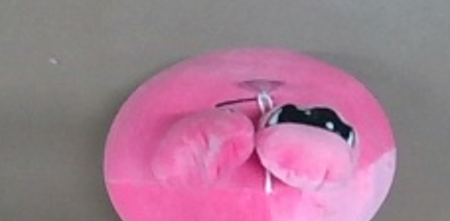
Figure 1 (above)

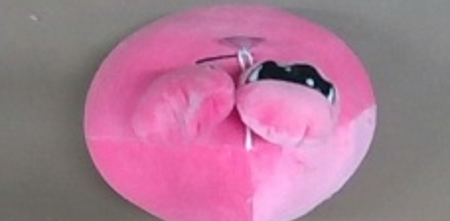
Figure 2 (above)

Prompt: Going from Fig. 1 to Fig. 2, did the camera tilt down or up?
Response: down

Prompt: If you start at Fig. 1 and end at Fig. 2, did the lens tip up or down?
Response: down

